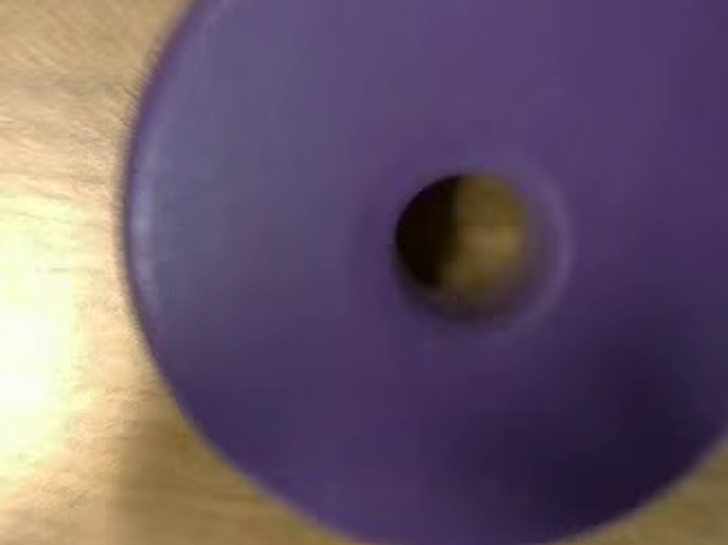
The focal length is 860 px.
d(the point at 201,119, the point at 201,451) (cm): 4.7
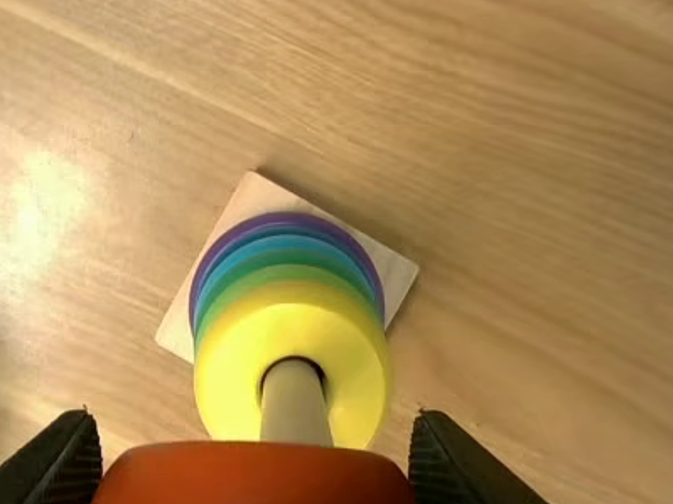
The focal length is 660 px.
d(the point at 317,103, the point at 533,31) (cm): 9.9
